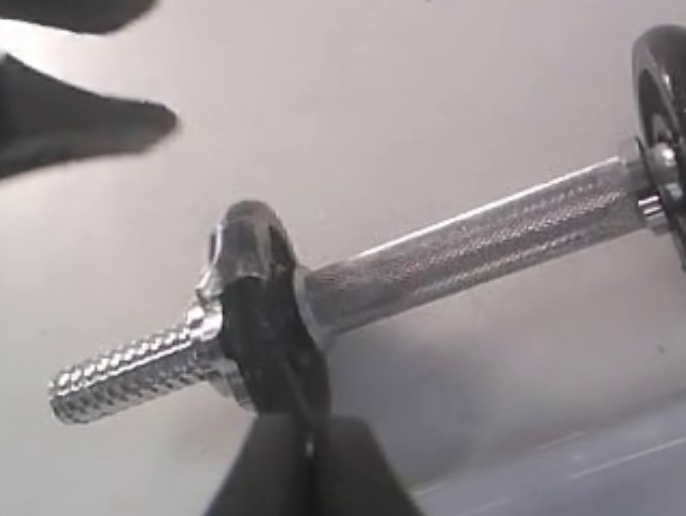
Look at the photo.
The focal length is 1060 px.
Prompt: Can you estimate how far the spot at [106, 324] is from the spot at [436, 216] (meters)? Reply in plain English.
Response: Going straight from the spot at [436, 216] to the spot at [106, 324] covers 0.167 m.

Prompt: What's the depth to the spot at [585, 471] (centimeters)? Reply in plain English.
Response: The spot at [585, 471] is at a depth of 38.0 cm.

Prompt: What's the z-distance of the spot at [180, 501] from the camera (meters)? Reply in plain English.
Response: From the lens, the spot at [180, 501] is about 0.444 m away.

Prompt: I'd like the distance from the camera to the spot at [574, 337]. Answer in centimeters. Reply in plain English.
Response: The spot at [574, 337] has a depth from the camera of 40.3 cm.

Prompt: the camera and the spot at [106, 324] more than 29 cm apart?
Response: Yep

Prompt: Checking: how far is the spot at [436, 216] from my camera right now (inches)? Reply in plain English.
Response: The z-distance from the camera to the spot at [436, 216] is 17.7 in.

